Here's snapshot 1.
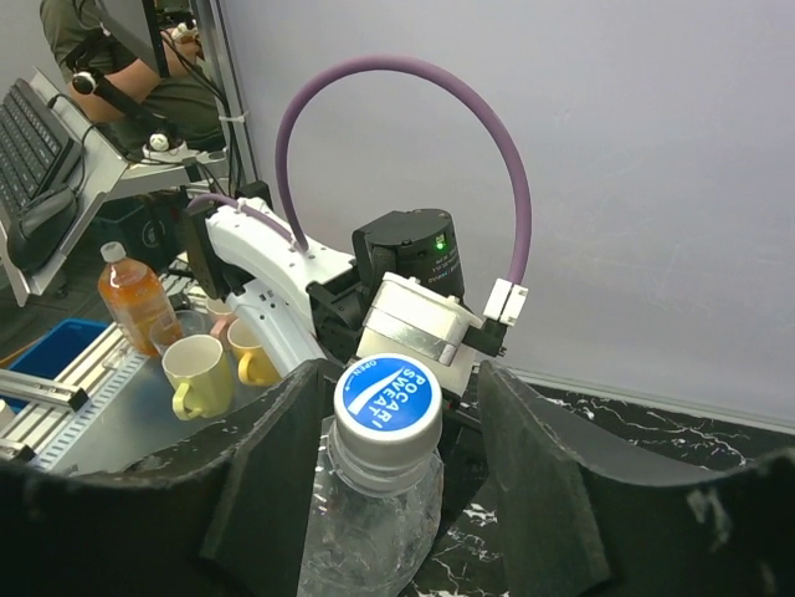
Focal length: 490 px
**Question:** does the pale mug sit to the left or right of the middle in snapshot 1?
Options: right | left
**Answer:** left

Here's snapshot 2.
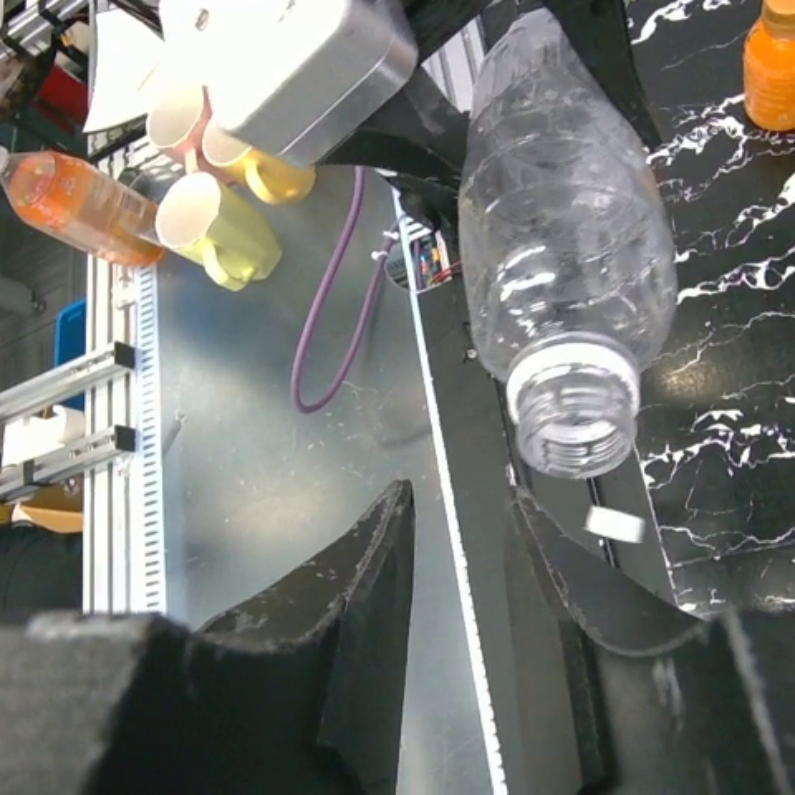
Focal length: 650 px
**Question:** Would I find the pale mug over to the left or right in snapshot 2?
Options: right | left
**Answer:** left

